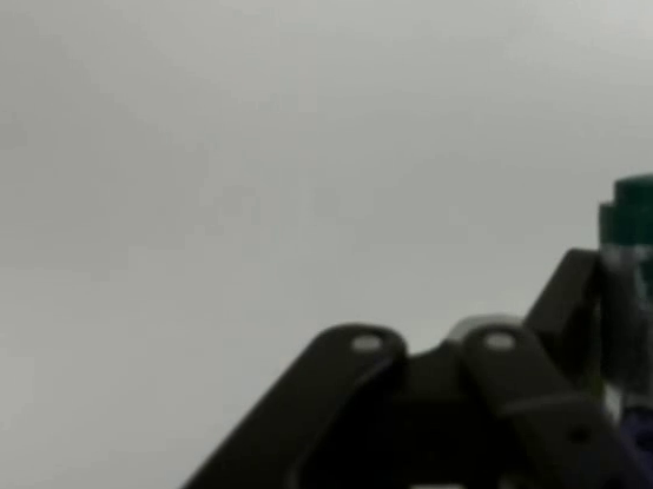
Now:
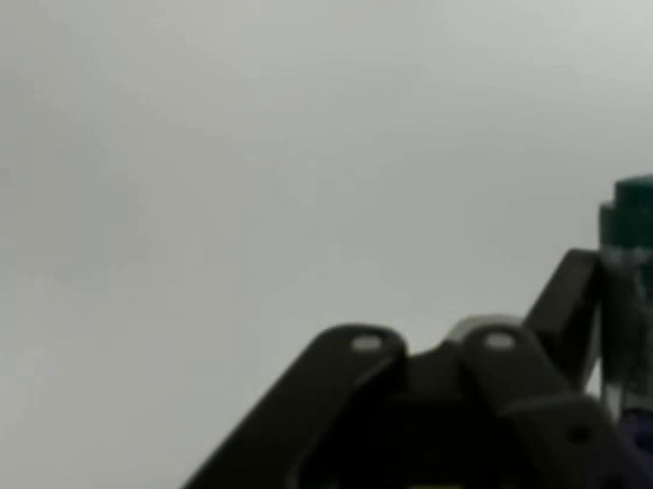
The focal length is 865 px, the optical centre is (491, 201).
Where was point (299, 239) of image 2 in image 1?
[412, 191]
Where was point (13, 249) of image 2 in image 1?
[121, 192]
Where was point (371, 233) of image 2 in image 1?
[485, 187]
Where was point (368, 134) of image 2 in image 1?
[480, 84]
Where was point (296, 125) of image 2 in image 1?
[407, 72]
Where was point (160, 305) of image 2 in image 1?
[272, 255]
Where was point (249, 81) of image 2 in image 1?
[358, 25]
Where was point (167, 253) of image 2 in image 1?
[278, 201]
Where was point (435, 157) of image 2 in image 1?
[548, 109]
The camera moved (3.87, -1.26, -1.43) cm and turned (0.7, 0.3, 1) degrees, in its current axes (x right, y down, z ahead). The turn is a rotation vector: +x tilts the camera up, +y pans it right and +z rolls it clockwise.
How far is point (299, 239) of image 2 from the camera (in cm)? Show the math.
Same point in image 1: (412, 191)
Lens distortion: small
With the camera's turn undone = (412, 191) rotated by (-0.7, -0.3, -1) degrees = (407, 203)
Parallax in x = 407 - 299 = 108 px
Pixels from centre = 407 - 491 = -84 px
Depth = (focal length * move right - pixels from centre * move ahead) / parallax = (865 * 3.87 - (-84) * (-1.43)) / 108 = (3347.55 - 120.12) / 108 = 3227.43 / 108 = 29.9 cm
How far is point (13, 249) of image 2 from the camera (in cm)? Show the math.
Same point in image 1: (121, 192)
Lens distortion: small
With the camera's turn undone = (121, 192) rotated by (-0.7, -0.3, -1) degrees = (116, 209)
Parallax in x = 116 - 13 = 103 px
Pixels from centre = 116 - 491 = -375 px
Depth = (focal length * move right - pixels from centre * move ahead) / parallax = (865 * 3.87 - (-375) * (-1.43)) / 103 = (3347.55 - 536.25) / 103 = 2811.3 / 103 = 27.3 cm
